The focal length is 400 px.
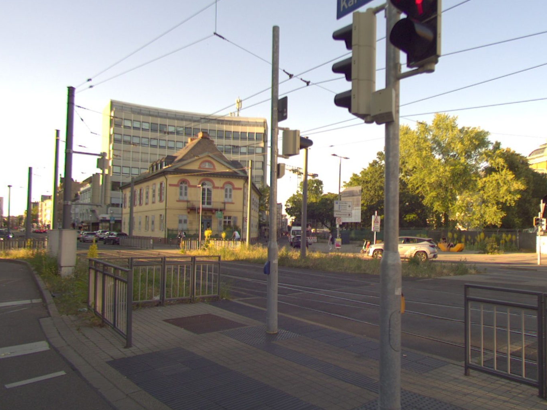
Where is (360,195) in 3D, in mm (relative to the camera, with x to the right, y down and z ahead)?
(14783, -1625, 67118)

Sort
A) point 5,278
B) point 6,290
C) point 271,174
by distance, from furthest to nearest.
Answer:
point 5,278 > point 6,290 > point 271,174

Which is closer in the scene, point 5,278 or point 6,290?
point 6,290

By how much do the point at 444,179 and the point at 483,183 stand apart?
5.66 meters

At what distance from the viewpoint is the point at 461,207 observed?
197ft

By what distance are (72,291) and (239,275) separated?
239 inches

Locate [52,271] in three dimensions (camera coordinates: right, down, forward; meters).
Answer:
(-6.68, 1.97, 12.87)

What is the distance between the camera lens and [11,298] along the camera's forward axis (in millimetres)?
9698

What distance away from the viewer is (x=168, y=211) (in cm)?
5178

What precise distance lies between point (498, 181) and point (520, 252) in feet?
58.6

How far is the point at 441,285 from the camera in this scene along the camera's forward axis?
40.2 feet

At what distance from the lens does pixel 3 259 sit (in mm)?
21056

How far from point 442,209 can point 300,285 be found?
5747 cm

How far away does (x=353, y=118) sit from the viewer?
306 cm

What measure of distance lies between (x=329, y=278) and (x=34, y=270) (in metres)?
10.0

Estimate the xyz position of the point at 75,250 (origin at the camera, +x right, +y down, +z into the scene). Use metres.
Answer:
(-5.92, 1.35, 12.71)

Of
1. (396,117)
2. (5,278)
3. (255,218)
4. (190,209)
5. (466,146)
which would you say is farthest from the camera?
(255,218)

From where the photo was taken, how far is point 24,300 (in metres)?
9.29

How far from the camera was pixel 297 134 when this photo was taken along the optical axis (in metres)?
6.10

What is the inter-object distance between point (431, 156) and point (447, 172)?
18.2 ft

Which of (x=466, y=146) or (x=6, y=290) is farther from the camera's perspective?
(x=466, y=146)

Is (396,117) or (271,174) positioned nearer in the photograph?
(396,117)

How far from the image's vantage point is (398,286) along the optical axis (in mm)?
12137
